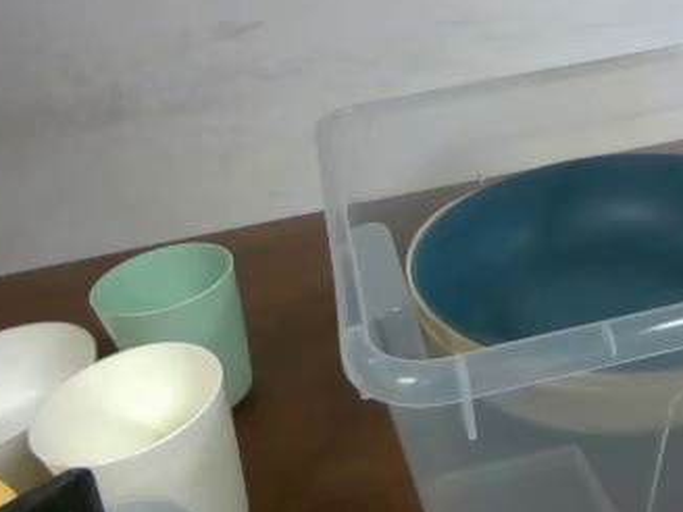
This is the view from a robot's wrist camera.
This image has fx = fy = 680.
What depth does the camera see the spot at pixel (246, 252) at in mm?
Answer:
Around 603 mm
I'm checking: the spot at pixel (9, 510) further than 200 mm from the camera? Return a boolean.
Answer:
False
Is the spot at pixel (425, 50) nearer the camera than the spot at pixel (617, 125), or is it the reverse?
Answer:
The spot at pixel (617, 125)
